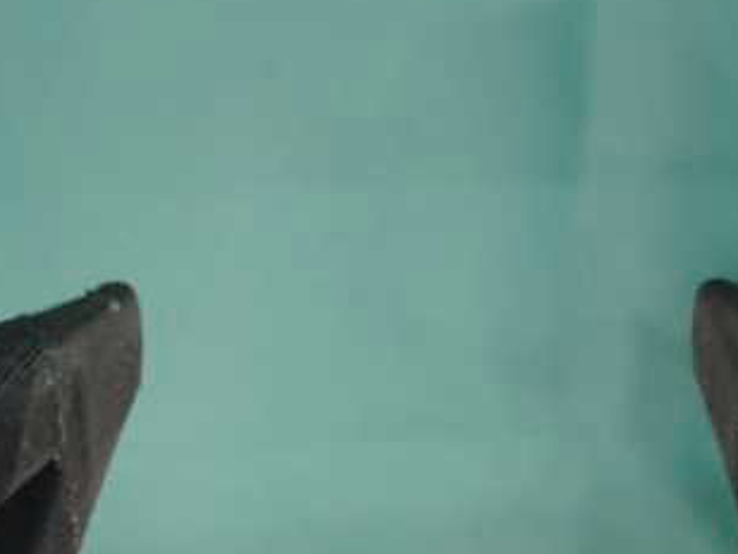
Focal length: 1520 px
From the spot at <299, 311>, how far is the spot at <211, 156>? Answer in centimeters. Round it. 5 centimeters
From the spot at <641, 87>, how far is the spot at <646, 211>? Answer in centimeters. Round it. 3 centimeters
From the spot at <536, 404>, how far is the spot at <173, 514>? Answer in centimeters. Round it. 11 centimeters
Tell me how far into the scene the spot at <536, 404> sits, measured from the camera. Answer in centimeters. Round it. 42 centimeters
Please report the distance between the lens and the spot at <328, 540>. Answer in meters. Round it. 0.44 meters
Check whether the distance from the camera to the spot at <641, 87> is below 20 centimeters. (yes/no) no
